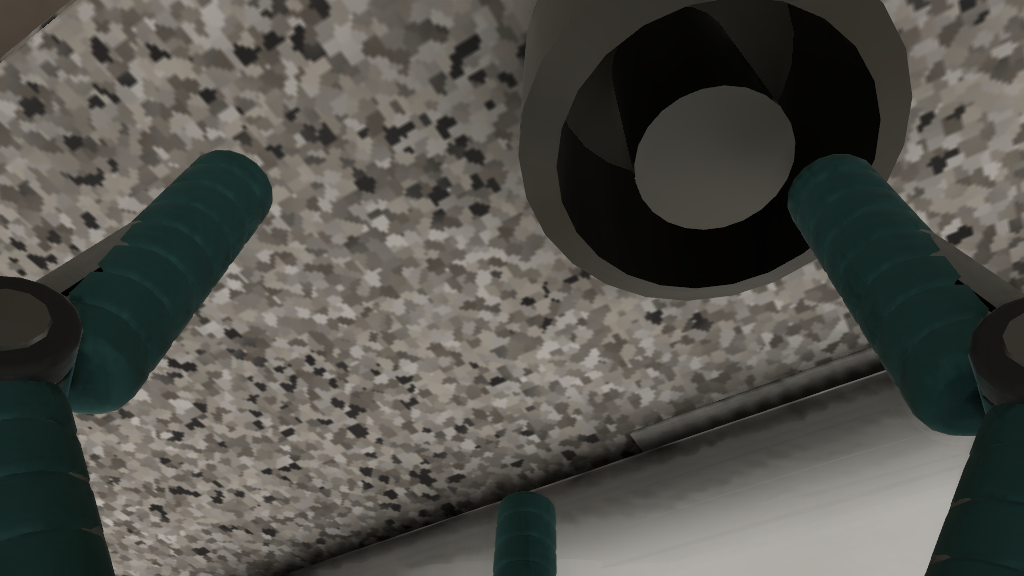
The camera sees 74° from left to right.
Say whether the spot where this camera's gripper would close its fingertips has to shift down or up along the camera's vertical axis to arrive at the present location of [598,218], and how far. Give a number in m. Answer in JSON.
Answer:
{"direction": "up", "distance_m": 0.021}

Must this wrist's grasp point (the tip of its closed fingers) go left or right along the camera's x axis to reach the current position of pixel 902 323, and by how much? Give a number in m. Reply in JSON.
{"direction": "right", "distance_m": 0.041}

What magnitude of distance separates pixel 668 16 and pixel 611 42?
46mm

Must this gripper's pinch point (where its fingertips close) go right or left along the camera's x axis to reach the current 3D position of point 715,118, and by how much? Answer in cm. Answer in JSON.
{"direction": "right", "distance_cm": 3.2}

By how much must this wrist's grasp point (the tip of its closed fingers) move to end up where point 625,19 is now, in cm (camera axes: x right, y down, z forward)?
(1.5, -4.9, -2.0)

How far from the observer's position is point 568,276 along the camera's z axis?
0.674 feet

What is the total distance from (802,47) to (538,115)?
7.1 cm

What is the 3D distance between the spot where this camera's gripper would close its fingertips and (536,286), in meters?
0.079

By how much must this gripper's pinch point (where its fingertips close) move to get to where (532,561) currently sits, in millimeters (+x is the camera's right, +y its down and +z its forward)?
(2, 52, 15)

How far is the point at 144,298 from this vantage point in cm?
8.2

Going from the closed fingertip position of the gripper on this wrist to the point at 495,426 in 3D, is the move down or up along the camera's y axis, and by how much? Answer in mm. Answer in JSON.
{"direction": "down", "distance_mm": 44}

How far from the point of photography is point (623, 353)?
223mm

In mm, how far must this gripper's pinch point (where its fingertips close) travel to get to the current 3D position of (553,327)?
88

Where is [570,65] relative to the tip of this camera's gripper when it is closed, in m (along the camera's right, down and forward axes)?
(0.007, -0.044, -0.015)

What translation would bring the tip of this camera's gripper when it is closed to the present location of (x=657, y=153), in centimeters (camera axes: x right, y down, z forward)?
(2.3, -3.0, -0.9)

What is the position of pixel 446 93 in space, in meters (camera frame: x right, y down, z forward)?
(-0.017, -0.049, 0.173)

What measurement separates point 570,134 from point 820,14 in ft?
0.233

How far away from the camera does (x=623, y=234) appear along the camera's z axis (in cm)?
15.0

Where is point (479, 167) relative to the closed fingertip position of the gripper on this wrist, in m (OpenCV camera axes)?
(-0.012, -0.039, 0.055)

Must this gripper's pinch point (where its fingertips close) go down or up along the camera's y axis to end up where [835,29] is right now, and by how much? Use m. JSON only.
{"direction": "up", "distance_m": 0.050}
